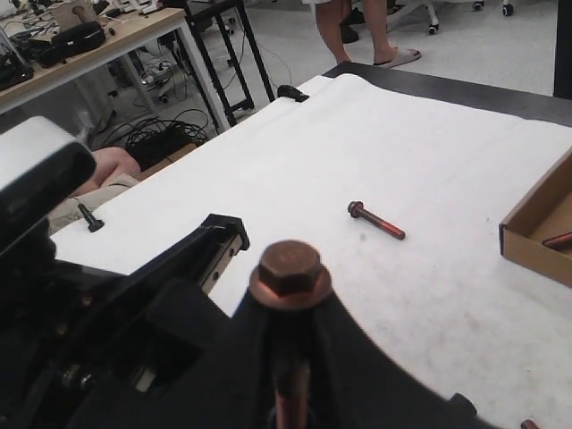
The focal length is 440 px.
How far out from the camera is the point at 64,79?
1.552 metres

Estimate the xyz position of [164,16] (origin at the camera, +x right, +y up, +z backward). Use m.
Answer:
(-0.473, 0.689, -1.701)

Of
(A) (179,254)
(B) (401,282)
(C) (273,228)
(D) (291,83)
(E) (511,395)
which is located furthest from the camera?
(D) (291,83)

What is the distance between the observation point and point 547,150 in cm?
50.2

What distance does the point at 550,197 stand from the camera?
424mm

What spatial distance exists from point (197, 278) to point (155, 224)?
43.4cm

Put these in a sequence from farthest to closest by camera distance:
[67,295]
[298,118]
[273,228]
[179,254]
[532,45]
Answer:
[532,45] → [298,118] → [273,228] → [179,254] → [67,295]

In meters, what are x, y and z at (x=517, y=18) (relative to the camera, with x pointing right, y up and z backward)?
(1.334, 1.022, -2.551)

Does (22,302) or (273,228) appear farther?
(273,228)

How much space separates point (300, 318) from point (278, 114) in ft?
2.269

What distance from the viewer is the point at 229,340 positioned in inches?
3.39

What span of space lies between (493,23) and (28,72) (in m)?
2.433

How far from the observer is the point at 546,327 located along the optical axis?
1.133 ft

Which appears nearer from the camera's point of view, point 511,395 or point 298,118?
point 511,395

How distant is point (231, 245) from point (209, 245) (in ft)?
0.035

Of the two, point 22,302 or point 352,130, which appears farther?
point 352,130

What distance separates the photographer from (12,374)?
0.166 metres

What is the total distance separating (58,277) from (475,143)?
50.2cm

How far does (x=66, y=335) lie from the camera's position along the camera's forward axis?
0.161 meters

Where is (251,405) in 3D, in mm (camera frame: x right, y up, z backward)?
(-5, -32, -66)

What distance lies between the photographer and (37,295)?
181 millimetres

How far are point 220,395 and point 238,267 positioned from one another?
0.437 meters

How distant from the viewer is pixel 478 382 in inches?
12.91
